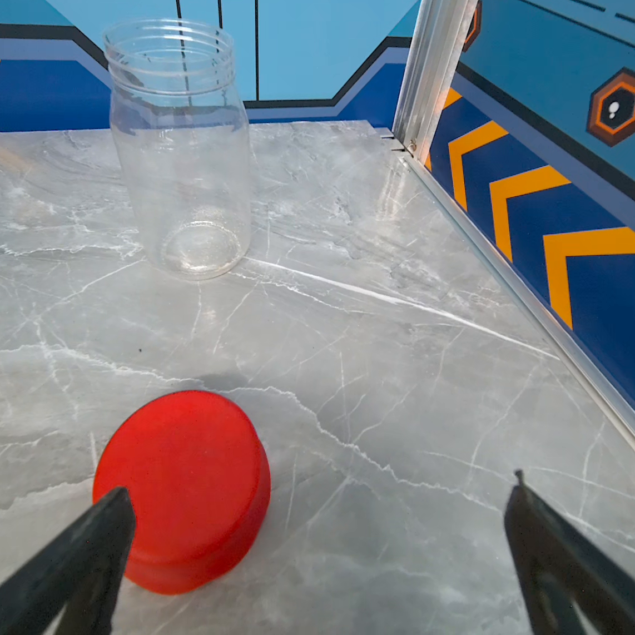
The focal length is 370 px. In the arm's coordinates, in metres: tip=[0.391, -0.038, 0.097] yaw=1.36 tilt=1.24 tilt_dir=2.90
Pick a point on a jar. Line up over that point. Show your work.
Jar: pixel (180, 124)
Going straight down, the gripper lands at: (301, 577)
Error right in the image ≈ -0.074 m
Error up in the image ≈ 0.159 m
Image right, in the arm's axes = (cos(yaw), sin(yaw)) = (cos(1.36), sin(1.36)) = (0.209, 0.978)
Image up, in the arm's axes = (-sin(yaw), cos(yaw)) = (-0.978, 0.209)
Move = error right × image right + error up × image up = -0.074 × (0.209, 0.978) + 0.159 × (-0.978, 0.209) = (-0.171, -0.039) m
Goal = tip + move = (0.391, -0.038) + (-0.171, -0.039) = (0.220, -0.077) m
Length of the move = √((-0.171)² + (-0.039)²) = 0.175 m
Lined up to begin with (within 0.02 m)? 0.175 ≥ 0.02, so no
